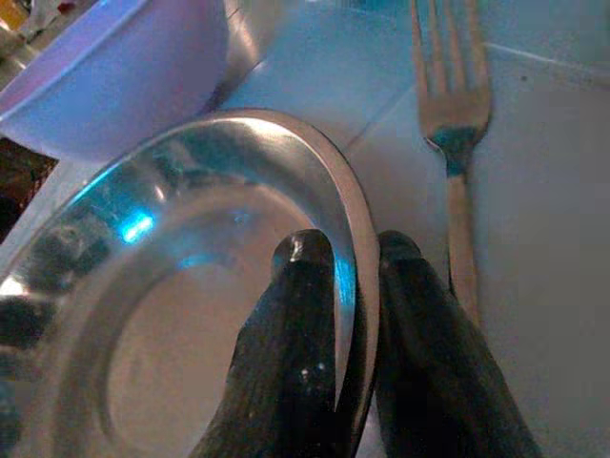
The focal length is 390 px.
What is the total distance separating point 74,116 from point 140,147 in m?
0.043

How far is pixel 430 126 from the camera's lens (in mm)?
129

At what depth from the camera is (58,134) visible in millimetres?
188

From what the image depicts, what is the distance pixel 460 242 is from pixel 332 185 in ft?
0.125

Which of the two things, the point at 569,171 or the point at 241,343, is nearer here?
the point at 241,343

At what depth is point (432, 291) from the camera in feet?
0.228

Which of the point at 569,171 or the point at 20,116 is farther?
the point at 20,116

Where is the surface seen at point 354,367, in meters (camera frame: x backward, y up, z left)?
(-0.069, -0.026, -0.009)

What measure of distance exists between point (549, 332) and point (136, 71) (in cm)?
19.1

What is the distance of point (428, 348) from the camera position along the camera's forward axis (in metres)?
0.061

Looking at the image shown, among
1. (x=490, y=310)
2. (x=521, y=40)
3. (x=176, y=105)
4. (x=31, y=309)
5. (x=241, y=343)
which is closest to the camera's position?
(x=241, y=343)

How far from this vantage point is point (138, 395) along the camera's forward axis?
5.68 inches

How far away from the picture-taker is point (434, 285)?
0.071 meters

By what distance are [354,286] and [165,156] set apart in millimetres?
119

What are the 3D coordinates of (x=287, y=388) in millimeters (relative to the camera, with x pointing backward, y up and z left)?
(-56, -24, 3)

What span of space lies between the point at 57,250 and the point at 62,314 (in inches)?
1.11

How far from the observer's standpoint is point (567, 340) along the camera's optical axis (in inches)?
3.40

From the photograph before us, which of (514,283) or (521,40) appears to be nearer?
(514,283)

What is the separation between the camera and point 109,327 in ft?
0.552

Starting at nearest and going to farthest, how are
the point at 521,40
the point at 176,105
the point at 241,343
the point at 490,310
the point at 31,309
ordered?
the point at 241,343
the point at 490,310
the point at 521,40
the point at 31,309
the point at 176,105

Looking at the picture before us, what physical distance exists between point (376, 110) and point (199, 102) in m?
0.113

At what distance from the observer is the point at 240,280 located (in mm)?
147

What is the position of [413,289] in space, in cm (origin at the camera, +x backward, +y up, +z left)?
(-6.9, -1.1, -1.9)
